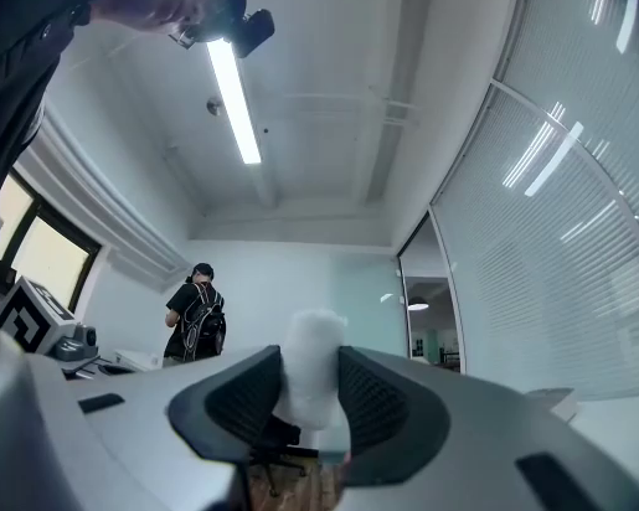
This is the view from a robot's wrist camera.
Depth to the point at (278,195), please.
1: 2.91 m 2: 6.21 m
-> 1
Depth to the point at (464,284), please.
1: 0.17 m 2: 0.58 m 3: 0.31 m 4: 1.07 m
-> 4
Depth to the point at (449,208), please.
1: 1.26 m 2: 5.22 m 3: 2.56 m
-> 1
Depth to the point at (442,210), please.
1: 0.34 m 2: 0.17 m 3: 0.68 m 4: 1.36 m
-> 4
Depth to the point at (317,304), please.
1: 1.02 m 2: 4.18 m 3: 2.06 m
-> 3
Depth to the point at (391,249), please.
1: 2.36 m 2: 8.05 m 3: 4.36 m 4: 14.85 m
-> 1
